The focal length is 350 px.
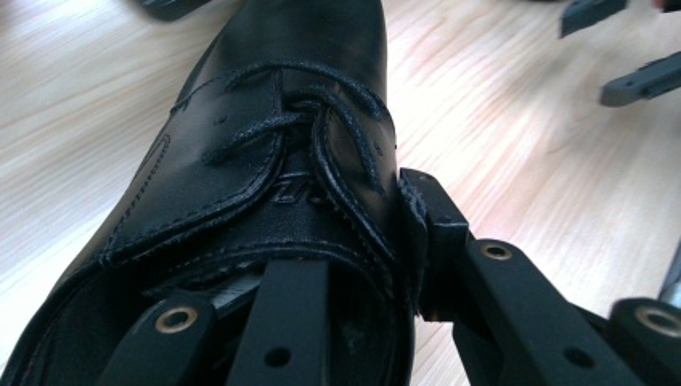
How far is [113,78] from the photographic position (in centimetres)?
18.2

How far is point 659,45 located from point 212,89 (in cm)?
44.5

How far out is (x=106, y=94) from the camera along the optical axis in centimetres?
17.9

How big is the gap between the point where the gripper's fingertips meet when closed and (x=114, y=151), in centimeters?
13.8

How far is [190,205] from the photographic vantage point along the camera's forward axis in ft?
0.249

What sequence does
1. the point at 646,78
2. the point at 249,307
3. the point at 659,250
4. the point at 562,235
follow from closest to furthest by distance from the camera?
the point at 249,307
the point at 646,78
the point at 562,235
the point at 659,250

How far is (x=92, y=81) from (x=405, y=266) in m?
0.189

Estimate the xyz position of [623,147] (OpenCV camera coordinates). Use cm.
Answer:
(23.6, -3.8, 28.8)

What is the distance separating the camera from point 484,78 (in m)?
0.262

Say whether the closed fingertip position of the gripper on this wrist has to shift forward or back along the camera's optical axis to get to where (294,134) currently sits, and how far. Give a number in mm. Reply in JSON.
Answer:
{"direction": "back", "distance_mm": 21}

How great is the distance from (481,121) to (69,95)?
248 millimetres

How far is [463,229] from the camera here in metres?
0.075

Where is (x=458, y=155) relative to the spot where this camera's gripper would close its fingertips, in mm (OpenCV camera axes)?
(69, -27, 123)

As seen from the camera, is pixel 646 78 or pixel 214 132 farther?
pixel 646 78

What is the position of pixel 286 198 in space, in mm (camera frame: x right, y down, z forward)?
(-12, 1, 80)

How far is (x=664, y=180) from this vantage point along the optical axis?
29.1 centimetres

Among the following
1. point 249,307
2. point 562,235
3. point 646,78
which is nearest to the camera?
point 249,307

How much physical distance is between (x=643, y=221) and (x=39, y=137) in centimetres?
39.7

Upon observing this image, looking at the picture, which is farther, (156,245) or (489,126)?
(489,126)

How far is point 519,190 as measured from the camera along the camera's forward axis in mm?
242

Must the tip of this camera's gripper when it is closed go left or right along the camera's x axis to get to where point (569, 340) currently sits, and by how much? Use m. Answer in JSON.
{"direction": "right", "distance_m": 0.025}

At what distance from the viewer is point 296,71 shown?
0.108m

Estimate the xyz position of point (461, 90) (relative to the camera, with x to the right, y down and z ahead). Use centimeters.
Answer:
(8.8, -7.4, 25.2)

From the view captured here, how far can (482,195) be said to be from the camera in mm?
231

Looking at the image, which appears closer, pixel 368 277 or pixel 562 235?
pixel 368 277

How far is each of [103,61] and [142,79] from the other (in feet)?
0.068

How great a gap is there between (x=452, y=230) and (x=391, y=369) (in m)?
0.037
